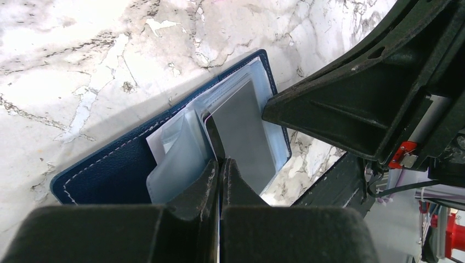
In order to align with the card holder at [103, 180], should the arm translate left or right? left
